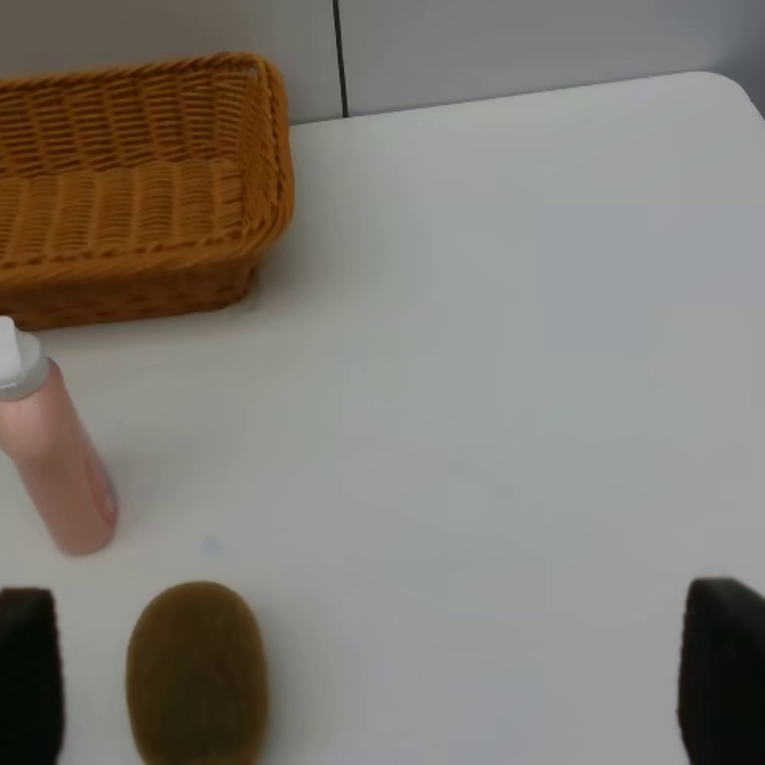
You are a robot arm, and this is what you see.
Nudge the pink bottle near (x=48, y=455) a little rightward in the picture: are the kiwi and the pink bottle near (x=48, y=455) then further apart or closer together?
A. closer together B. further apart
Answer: A
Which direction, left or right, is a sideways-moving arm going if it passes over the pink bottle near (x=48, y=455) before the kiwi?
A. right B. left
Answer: A
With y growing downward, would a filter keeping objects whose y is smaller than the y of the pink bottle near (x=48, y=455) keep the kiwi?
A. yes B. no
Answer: B
